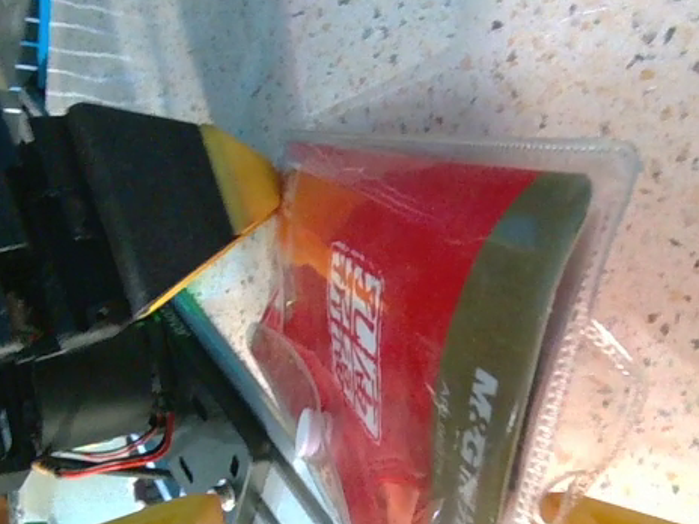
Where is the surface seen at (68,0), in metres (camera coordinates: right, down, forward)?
(-0.182, -0.169, 0.399)

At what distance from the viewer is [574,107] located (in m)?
0.130

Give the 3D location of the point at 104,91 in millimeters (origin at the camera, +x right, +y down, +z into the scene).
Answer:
(-144, -100, 358)

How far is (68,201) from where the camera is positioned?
0.153 m

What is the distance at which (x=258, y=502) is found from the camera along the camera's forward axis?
24.9 cm

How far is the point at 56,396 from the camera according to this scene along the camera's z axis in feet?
0.795

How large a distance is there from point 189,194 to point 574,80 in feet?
0.351

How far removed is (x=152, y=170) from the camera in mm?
166

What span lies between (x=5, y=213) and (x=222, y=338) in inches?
5.33

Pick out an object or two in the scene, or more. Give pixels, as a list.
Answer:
- case (428,392)

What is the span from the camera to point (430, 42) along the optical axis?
0.529ft

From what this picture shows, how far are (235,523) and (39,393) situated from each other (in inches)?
3.83

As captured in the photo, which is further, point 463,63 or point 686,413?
point 463,63

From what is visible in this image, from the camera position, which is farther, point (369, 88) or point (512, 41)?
point (369, 88)

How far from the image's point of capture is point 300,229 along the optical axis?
18.3 cm

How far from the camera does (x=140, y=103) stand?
317 millimetres

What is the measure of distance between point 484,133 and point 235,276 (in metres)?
0.136

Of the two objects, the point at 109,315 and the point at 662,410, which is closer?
the point at 662,410
